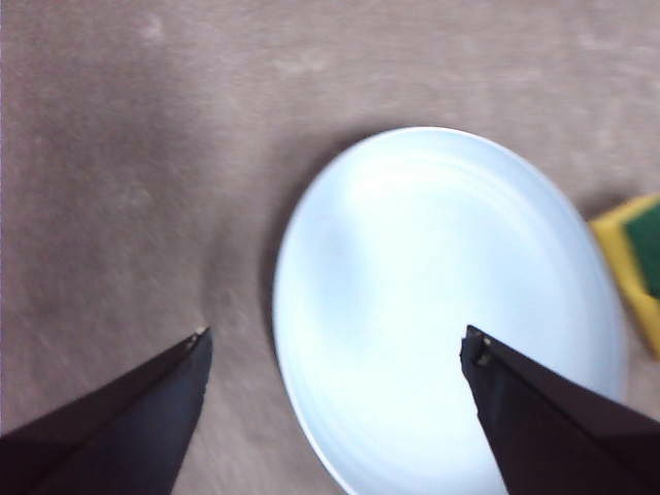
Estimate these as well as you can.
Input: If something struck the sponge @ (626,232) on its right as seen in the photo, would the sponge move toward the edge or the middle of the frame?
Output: the middle
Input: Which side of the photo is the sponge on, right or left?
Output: right
